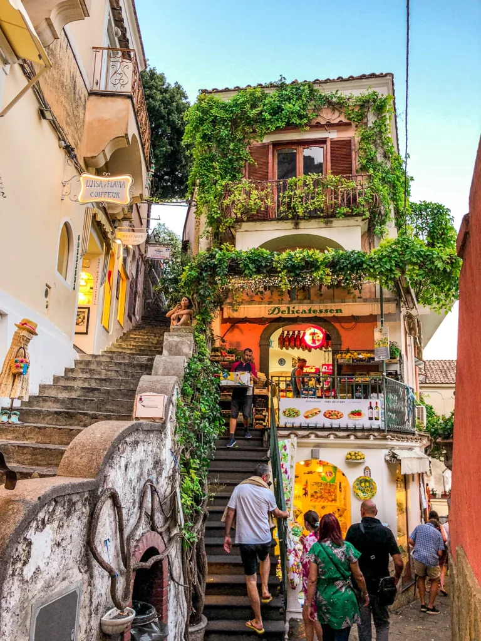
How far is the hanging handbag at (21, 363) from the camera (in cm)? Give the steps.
Edges: (22, 346), (19, 375)
Actual span ≈ 31.3 cm
Span in the image = √((22 - 19)² + (375 - 346)²) = 29 px
Focal length ≈ 540 px
Depth = focal length · actual span / span in the image = 540 · 31.3 / 29 = 582.8 cm
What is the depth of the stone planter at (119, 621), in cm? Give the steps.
Edges: (100, 620), (132, 620)
Actual span ≈ 21.9 cm
Span in the image = 132 - 100 = 32 px
Depth = focal length · actual span / span in the image = 540 · 21.9 / 32 = 369.6 cm
